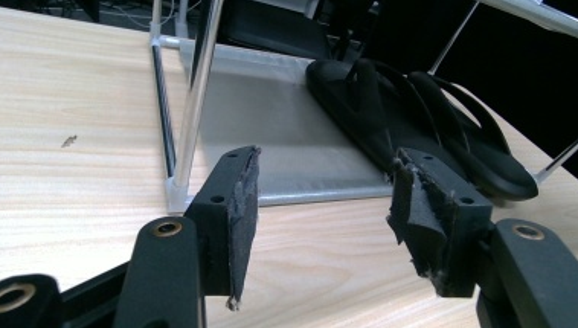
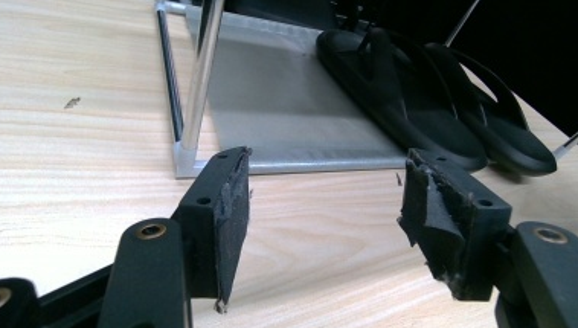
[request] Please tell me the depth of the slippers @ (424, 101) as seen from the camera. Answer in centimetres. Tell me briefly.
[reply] Roughly 36.0 centimeters.
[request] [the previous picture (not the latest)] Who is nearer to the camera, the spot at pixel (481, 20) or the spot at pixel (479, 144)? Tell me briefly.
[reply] The spot at pixel (479, 144) is closer to the camera.
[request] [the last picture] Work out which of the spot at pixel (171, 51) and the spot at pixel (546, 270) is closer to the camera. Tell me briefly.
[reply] Looks like the spot at pixel (546, 270).
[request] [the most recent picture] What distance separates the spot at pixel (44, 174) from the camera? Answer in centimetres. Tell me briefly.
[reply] I'd say 19.9 centimeters.
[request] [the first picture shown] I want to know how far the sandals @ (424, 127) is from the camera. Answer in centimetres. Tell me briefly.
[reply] About 38.0 centimeters.
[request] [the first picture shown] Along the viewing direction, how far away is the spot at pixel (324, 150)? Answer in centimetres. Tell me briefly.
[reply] About 34.4 centimeters from the camera.
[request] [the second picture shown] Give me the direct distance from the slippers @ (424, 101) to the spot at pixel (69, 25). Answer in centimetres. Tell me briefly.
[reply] Estimated: 36.4 centimeters.
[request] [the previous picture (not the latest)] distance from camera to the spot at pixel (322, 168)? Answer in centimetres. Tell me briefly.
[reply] The spot at pixel (322, 168) sits about 31.9 centimeters away.
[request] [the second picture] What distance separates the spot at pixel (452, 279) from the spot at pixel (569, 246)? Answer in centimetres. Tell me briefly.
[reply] About 2.6 centimeters.
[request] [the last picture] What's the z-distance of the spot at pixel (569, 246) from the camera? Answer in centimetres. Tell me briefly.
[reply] It's 6.1 centimeters away.
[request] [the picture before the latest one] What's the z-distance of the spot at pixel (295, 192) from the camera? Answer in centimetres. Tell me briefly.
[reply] 27.9 centimeters.
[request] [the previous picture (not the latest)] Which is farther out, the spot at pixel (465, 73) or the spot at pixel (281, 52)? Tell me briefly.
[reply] Looks like the spot at pixel (465, 73).
